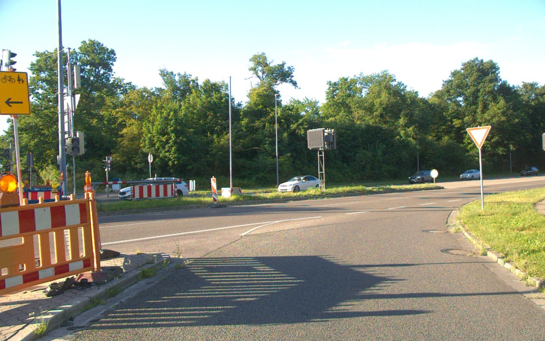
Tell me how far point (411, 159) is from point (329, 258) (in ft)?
223

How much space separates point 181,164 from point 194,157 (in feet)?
7.71

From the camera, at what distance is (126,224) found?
573 inches

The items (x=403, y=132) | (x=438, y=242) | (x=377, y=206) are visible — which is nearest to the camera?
(x=438, y=242)

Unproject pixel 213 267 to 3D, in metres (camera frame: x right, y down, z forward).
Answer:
(-0.94, 1.48, 7.51)

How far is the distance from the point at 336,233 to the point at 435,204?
10513mm

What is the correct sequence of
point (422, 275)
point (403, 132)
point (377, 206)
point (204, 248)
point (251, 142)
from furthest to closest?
1. point (403, 132)
2. point (251, 142)
3. point (377, 206)
4. point (204, 248)
5. point (422, 275)

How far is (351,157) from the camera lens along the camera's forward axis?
67.1 m

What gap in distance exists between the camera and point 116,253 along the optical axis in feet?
26.4

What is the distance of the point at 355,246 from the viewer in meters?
9.63

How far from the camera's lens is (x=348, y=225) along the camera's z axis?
519 inches

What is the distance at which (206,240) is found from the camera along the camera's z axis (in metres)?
10.6

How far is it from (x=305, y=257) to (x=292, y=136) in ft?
173

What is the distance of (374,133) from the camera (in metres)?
72.1

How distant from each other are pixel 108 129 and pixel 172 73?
19022 millimetres

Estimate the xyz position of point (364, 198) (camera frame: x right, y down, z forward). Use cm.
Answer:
(501, 147, 2543)

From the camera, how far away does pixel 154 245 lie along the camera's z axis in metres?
9.88

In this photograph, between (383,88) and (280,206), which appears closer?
(280,206)

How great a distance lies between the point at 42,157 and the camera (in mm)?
62622

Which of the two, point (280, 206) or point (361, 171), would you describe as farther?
point (361, 171)

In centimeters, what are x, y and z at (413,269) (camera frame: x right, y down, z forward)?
(224, 149, 742)

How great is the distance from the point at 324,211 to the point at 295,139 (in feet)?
141

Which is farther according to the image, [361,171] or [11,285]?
[361,171]
